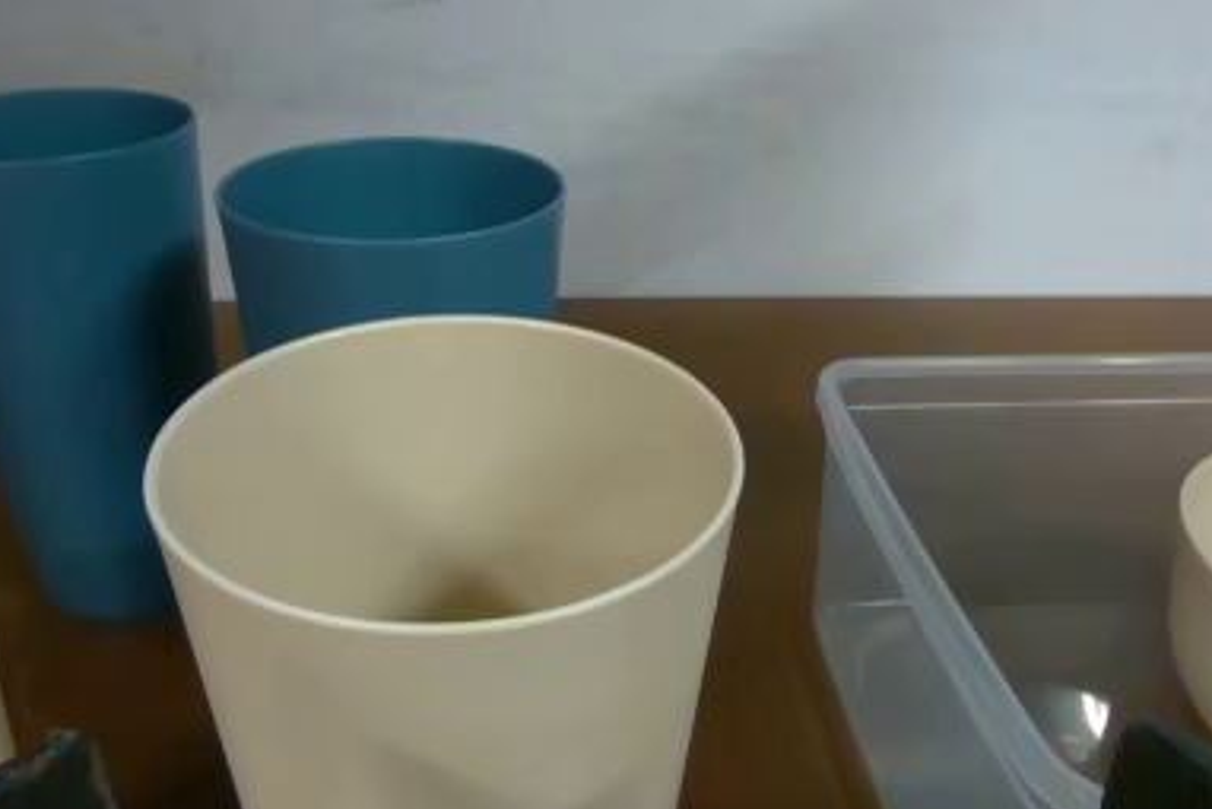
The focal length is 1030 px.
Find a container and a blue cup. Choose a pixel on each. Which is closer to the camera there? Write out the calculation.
Container: at (1010, 464), depth: about 35.9 cm
Blue cup: at (42, 182), depth: about 27.9 cm
Depths: 27.9 < 35.9
Answer: blue cup
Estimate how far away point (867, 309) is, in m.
0.651
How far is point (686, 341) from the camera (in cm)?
59.9
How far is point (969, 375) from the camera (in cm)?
34.5
